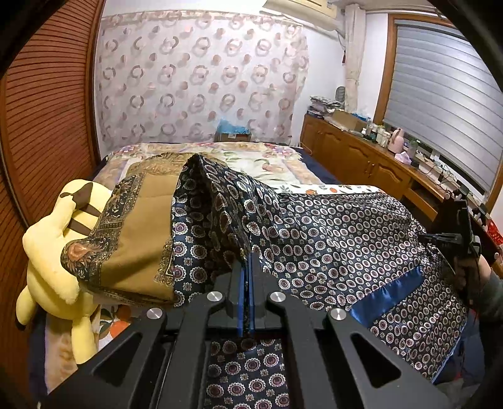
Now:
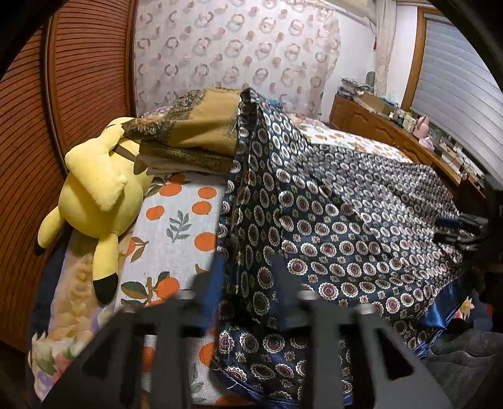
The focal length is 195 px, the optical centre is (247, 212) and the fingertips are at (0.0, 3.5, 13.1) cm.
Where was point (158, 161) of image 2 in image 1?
[99, 296]
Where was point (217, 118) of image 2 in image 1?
[147, 251]
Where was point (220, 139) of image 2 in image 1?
[154, 285]
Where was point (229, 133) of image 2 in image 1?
[165, 272]
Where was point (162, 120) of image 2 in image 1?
[87, 259]
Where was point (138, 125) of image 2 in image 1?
[67, 261]
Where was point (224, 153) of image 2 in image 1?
[163, 299]
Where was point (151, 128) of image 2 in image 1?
[78, 270]
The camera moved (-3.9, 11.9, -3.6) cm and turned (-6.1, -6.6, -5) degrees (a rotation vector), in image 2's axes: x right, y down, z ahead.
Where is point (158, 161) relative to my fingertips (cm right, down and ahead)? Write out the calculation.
Match in image 1: (99, 296)
Lens distortion: too large to triangulate
Estimated depth ≈ 20.8 cm
Right of the camera ≈ -10.5 cm
Down from the camera ≈ -6.0 cm
Offset = (right, down, depth) − fingertips = (-10.5, -6.0, 20.8) − (0.0, 3.5, 13.1) = (-10.5, -9.5, 7.7) cm
Between the fingers? no
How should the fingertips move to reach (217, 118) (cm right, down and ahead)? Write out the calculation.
Match in image 1: (147, 251)
Lens distortion: too large to triangulate
Estimated depth ≈ 20.8 cm
Right of the camera ≈ -3.5 cm
Down from the camera ≈ -11.0 cm
Offset = (right, down, depth) − fingertips = (-3.5, -11.0, 20.8) − (0.0, 3.5, 13.1) = (-3.5, -14.5, 7.7) cm
Between the fingers? no
